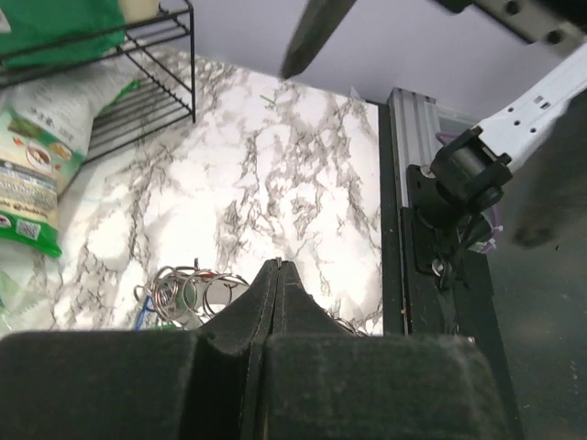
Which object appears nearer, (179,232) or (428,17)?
(179,232)

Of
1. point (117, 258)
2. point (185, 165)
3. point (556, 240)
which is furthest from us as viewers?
point (556, 240)

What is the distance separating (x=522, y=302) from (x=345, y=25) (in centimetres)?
52.5

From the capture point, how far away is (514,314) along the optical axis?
1.569 feet

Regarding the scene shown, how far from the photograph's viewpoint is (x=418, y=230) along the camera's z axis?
0.516 m

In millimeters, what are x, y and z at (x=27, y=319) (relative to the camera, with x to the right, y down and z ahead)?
(-261, 92, 345)

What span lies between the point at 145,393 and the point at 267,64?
2.416 feet

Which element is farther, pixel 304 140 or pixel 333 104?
pixel 333 104

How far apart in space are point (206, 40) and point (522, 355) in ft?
2.351

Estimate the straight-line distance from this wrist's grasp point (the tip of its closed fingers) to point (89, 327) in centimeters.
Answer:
29.9

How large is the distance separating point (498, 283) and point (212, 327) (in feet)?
1.713

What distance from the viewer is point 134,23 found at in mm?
389

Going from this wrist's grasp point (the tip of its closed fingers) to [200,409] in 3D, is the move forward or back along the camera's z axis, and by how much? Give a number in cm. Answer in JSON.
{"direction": "back", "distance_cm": 10.9}

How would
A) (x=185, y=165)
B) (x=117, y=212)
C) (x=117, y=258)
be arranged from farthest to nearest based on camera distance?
(x=185, y=165)
(x=117, y=212)
(x=117, y=258)

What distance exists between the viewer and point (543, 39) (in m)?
0.141

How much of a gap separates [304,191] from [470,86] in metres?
0.420

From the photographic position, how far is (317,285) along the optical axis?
43.8cm

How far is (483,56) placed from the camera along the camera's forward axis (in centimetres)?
63.8

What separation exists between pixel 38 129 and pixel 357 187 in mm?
403

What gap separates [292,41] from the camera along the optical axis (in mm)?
102

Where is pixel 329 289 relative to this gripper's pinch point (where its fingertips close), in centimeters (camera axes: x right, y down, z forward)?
(4.8, 6.1, 29.1)

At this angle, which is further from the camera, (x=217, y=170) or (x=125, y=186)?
(x=217, y=170)

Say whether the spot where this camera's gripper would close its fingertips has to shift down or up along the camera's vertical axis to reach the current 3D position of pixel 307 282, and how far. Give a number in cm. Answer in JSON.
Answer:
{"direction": "down", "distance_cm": 5.2}

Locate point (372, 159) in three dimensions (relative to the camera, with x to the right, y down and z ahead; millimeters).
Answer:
(126, -107, 591)

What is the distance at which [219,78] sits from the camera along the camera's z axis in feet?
2.028

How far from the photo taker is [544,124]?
380mm

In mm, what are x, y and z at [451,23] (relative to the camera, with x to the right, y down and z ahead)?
(265, -342, 604)
